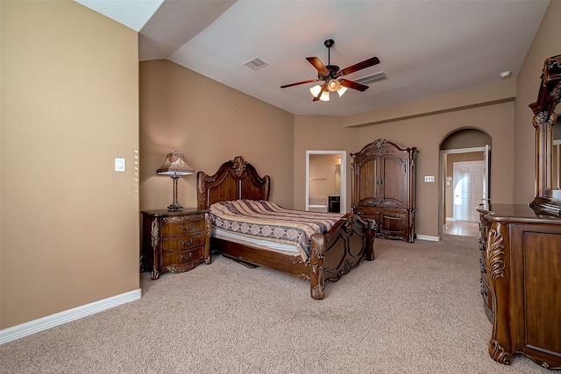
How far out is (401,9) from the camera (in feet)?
7.65

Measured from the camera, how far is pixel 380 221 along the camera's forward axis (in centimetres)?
505

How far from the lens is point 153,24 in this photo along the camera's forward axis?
2.25 metres

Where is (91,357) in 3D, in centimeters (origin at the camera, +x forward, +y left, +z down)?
(150, 119, 108)

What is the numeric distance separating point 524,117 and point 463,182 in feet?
16.4

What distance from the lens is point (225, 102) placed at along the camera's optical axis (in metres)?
4.18

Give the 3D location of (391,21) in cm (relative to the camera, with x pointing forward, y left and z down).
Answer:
(251, -117, -174)

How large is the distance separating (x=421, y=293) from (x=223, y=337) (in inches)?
77.8

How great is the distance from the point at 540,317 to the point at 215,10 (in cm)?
328

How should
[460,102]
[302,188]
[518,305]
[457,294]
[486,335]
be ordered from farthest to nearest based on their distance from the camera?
[302,188]
[460,102]
[457,294]
[486,335]
[518,305]

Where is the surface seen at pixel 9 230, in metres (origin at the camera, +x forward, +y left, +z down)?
(1.69, 1.92, 0.31)

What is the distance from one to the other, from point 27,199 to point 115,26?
1665 mm

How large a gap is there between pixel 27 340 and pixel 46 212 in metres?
0.90

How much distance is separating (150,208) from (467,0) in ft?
13.7

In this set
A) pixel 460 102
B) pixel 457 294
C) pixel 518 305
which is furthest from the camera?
pixel 460 102

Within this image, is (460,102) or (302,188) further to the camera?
(302,188)

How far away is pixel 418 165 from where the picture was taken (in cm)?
517

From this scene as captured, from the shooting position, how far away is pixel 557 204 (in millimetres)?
1732

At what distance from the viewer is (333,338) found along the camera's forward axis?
1691 millimetres

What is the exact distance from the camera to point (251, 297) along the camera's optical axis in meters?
2.34

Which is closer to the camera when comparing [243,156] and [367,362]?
[367,362]

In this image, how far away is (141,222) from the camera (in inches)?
121
